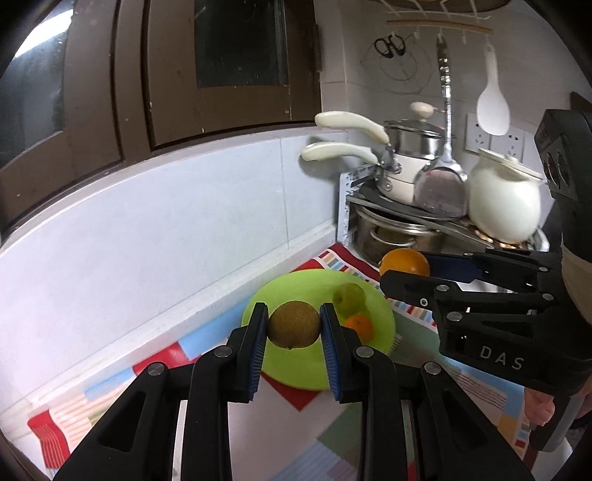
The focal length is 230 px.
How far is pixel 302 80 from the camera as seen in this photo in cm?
36.8

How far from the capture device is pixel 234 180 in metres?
0.291

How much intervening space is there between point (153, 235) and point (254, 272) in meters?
0.178

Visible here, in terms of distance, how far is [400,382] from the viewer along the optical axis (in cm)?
6.4

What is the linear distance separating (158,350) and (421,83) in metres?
0.663

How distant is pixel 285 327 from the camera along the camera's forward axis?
105 mm

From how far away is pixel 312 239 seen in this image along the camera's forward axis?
45.1 centimetres

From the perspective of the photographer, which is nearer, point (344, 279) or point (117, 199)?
point (117, 199)

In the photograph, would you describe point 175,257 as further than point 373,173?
No

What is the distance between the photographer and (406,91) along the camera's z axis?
341mm

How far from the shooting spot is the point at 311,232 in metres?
0.456

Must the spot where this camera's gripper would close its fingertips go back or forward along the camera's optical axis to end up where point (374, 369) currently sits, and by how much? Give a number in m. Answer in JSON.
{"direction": "back", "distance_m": 0.063}

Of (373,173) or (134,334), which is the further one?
(373,173)

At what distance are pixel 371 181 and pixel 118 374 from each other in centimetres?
58.2

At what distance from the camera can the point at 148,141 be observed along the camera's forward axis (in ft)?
0.784

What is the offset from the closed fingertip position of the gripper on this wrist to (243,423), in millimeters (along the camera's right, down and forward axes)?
(-58, 166, 74)

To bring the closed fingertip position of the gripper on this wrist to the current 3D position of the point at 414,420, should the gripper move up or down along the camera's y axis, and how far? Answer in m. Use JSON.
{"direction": "down", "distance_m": 0.026}

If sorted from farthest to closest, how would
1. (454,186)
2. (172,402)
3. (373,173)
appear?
(373,173), (454,186), (172,402)

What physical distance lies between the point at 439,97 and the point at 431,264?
0.406 m

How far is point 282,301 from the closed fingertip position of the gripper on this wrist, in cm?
23.5

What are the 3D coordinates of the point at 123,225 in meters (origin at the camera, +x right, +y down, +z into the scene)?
(-0.191, -0.028, 0.203)

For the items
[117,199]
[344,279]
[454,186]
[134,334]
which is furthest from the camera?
[344,279]

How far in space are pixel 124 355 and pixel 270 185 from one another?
0.338 metres

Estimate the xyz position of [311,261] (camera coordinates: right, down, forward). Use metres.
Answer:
(0.034, 0.020, 0.435)

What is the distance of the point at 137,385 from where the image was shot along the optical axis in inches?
2.18

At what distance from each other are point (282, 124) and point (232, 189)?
19.1 cm

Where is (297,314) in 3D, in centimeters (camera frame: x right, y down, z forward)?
(0.2, 3.1, 10.8)
